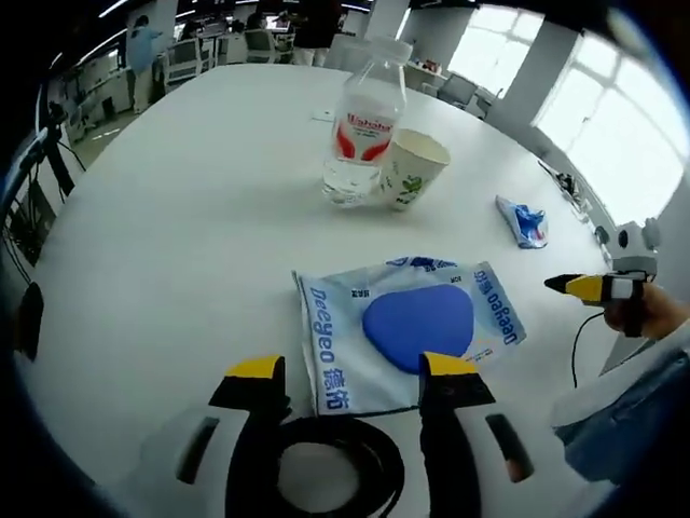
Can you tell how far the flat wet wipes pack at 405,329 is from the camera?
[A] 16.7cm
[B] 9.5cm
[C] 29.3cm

A

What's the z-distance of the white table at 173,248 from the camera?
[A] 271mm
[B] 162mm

B

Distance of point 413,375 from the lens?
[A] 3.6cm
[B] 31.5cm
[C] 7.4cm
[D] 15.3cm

D

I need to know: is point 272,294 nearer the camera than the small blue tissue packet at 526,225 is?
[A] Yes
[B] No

A

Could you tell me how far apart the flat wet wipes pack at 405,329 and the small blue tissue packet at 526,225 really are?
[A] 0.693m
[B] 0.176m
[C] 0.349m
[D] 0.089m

C

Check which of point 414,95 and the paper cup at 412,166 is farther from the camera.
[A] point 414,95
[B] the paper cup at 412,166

A

